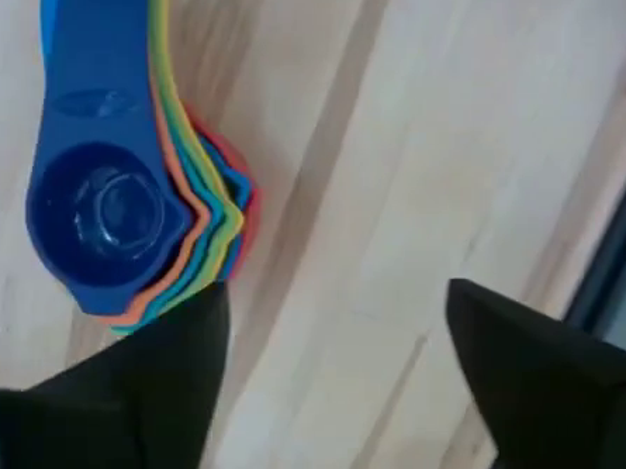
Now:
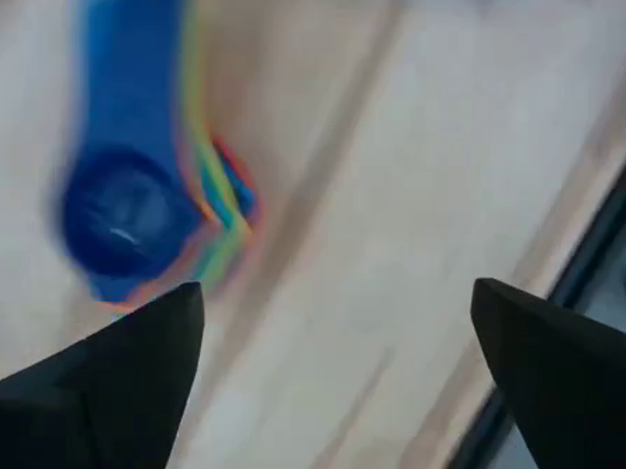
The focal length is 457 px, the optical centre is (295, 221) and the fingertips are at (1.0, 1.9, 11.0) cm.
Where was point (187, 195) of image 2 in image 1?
[173, 187]
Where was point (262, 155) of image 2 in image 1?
[259, 141]
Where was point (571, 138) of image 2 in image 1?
[601, 81]
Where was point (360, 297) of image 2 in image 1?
[381, 282]
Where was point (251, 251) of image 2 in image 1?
[250, 242]
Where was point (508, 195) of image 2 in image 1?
[535, 153]
